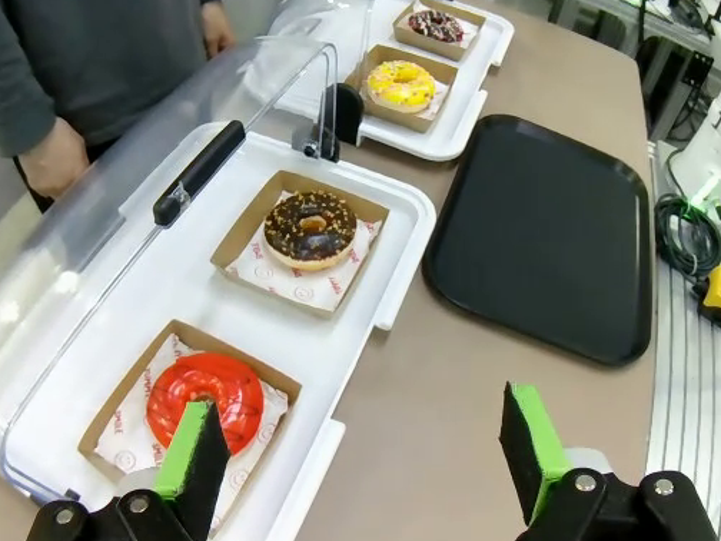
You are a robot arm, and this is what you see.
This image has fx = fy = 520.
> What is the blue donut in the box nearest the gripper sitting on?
That donut is red; it's on printed paper.
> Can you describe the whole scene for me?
Four donuts with different toppings sit in separate cardboard boxes on white trays, with clear covers raised beside them. An empty black tray lies on the tan table to the right, and a person stands at the upper left. Two gripper fingers with green pads show at the bottom, and some coiled cable is at the right edge.
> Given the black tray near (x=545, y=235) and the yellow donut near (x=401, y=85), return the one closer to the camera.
the black tray
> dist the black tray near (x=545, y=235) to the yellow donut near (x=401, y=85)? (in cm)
28.2 cm
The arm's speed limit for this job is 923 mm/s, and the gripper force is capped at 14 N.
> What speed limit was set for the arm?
The arm's speed limit is 923 mm/s.
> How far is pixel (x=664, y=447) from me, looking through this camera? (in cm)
59.8 cm
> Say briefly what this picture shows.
A robot gripper is over a table with boxed donuts on white trays and an empty black tray next to them.
